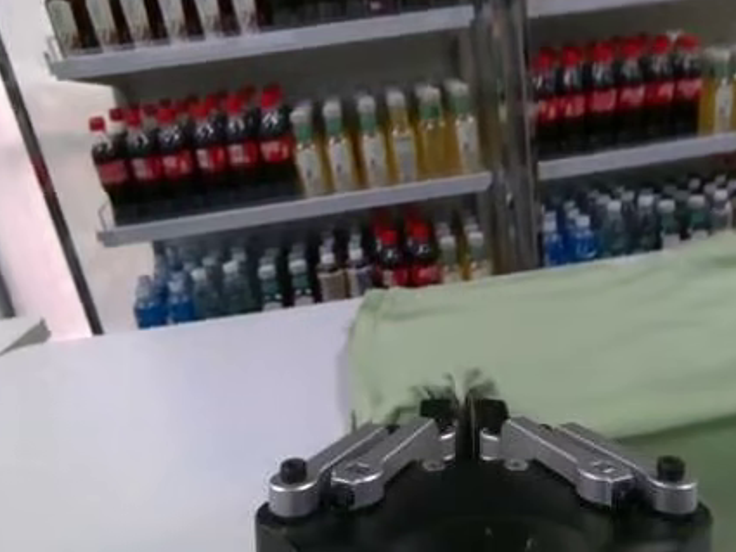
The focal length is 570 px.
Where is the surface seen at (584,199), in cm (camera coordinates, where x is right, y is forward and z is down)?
(56.8, 144.3, -19.9)

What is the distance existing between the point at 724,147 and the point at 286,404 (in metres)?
1.308

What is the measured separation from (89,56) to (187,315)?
0.585 m

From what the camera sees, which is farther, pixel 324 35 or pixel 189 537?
pixel 324 35

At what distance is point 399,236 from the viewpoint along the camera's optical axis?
56.31 inches

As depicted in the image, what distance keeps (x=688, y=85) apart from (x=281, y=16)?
3.052ft

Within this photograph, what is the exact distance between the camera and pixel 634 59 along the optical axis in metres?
1.239

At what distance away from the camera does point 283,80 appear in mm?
1513

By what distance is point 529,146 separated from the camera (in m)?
1.180

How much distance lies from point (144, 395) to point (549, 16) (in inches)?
54.42

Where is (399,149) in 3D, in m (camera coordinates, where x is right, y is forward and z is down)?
(0.073, 1.285, -0.284)

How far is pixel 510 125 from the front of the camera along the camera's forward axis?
3.832 feet

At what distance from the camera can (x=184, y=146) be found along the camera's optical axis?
128.3cm

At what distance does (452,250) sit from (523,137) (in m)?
0.317

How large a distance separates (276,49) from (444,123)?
39.2 centimetres

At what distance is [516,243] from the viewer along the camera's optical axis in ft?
4.140

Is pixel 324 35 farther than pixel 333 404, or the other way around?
pixel 324 35

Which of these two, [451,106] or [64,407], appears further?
[451,106]

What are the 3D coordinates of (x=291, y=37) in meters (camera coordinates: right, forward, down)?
(-0.155, 1.203, -0.497)

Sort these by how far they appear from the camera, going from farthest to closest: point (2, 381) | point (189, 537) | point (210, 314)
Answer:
1. point (210, 314)
2. point (2, 381)
3. point (189, 537)

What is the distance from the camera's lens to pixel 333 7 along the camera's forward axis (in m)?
1.230

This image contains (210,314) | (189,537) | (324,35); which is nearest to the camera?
(189,537)

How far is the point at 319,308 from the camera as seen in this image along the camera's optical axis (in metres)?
0.530
